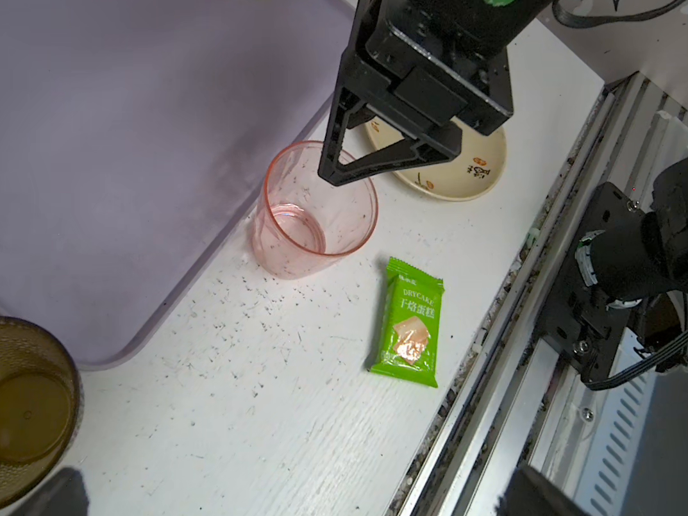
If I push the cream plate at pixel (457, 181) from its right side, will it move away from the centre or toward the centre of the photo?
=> toward the centre
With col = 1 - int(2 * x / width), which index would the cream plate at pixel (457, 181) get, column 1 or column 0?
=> column 0
